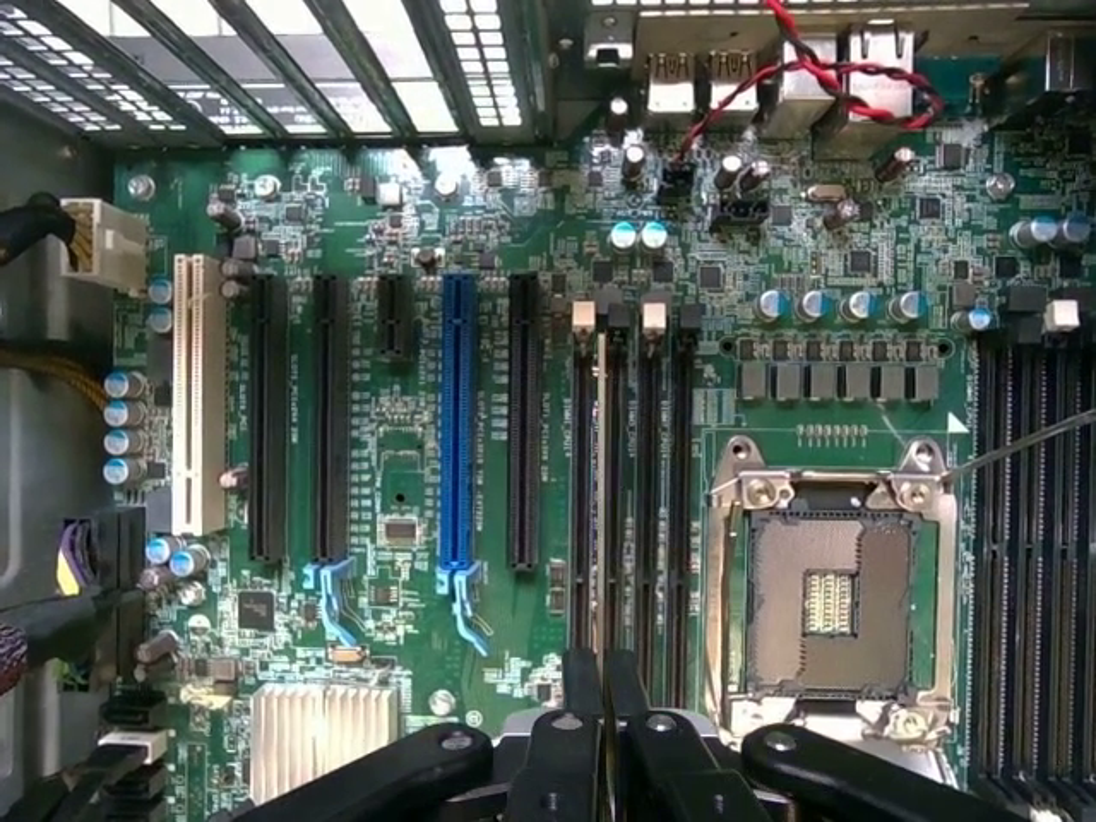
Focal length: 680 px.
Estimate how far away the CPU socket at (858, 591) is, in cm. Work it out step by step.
Real size ≈ 7.7 cm
Opposite edges: (704, 588), (954, 594)
Size in the image = √((954 - 704)² + (594 - 588)²) = 250 px
Distance = focal length × real size / size in the image = 680 × 7.7 / 250 = 20.9 cm
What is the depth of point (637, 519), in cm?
21.1
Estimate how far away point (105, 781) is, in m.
0.200
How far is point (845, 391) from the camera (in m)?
0.203
